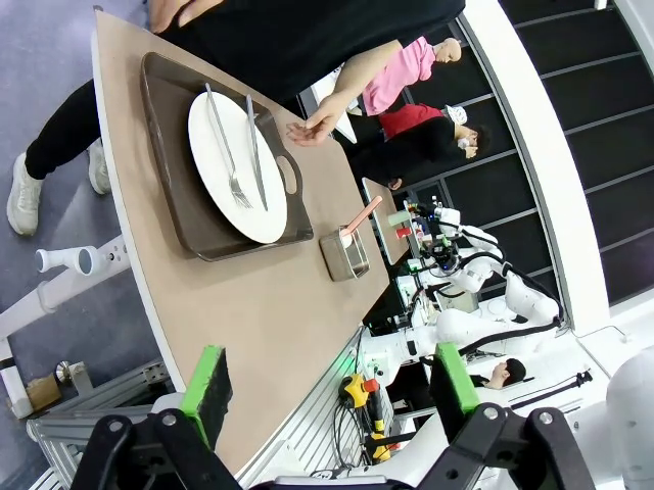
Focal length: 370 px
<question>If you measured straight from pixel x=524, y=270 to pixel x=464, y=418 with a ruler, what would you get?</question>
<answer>around 213.5 inches</answer>
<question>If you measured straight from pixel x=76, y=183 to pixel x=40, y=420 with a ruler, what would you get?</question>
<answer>around 33.8 inches</answer>
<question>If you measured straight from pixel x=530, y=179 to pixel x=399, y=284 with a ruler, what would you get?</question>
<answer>around 127.5 inches</answer>
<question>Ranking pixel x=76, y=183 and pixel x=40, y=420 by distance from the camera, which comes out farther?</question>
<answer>pixel x=76, y=183</answer>
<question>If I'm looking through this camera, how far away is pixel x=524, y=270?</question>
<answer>around 187.3 inches</answer>
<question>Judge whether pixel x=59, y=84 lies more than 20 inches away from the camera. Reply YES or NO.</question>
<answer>YES</answer>
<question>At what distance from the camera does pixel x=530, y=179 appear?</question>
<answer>around 172.1 inches</answer>
